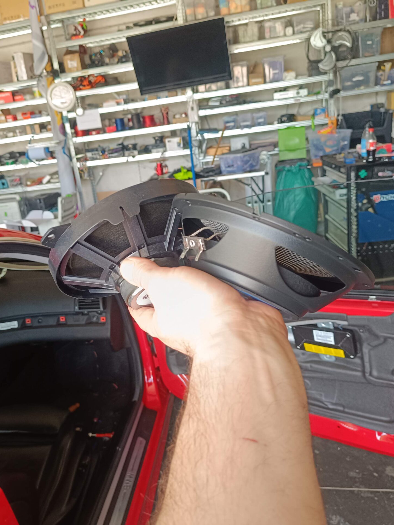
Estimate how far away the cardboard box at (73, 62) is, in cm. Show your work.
Endpoints: (71, 50), (71, 72)
Real span ≈ 23.2 cm
Span in the image = 72 - 50 = 22 px
Focal length ≈ 490 px
Distance = focal length * real span / span in the image = 490 * 23.2 / 22 = 516.7 cm
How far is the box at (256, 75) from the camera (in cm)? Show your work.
Endpoints: (256, 62), (256, 84)
Real span ≈ 20.3 cm
Span in the image = 84 - 62 = 22 px
Distance = focal length * real span / span in the image = 490 * 20.3 / 22 = 452.1 cm
